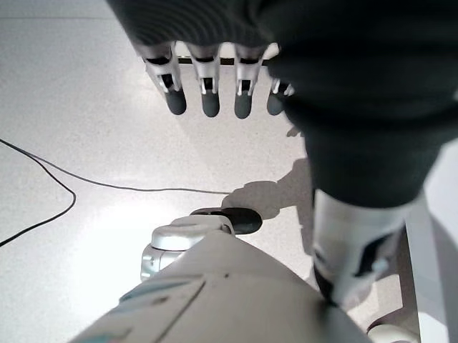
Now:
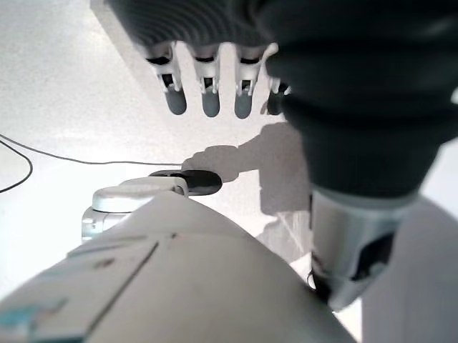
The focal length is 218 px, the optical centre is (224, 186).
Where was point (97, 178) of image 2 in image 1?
[144, 215]
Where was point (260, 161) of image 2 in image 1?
[297, 197]
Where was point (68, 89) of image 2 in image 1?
[125, 138]
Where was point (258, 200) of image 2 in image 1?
[300, 239]
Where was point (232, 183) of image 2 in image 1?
[272, 221]
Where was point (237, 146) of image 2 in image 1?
[276, 182]
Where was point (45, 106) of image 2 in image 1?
[106, 153]
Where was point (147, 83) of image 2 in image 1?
[191, 129]
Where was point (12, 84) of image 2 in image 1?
[81, 136]
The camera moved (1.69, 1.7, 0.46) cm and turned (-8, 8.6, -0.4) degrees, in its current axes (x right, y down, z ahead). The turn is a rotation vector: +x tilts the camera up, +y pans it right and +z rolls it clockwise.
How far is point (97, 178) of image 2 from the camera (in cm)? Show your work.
In image 1: (144, 215)
Lens distortion: small
Without the rotation = (144, 215) rotated by (8, -8.6, 0.4) degrees = (105, 185)
Shift in x = 105 - 97 = 8 px, too small to triangulate
Estimated depth ≈ 59.4 cm
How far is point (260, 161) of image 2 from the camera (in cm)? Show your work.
In image 1: (297, 197)
Lens distortion: small
Without the rotation = (297, 197) rotated by (8, -8.6, 0.4) degrees = (262, 167)
Shift in y = 167 - 161 = 6 px, too small to triangulate
Estimated depth ≈ 65.7 cm
